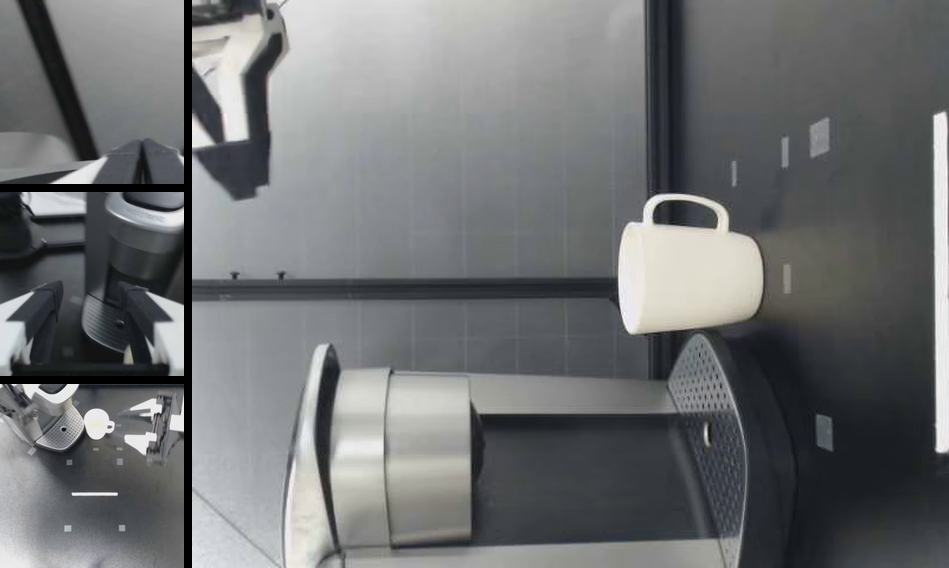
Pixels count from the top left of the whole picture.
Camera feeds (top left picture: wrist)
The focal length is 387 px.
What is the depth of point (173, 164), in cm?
9.2
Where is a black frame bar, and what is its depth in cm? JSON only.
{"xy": [52, 72], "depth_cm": 40.1}
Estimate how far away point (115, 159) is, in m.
0.097
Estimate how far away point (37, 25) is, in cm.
36.9
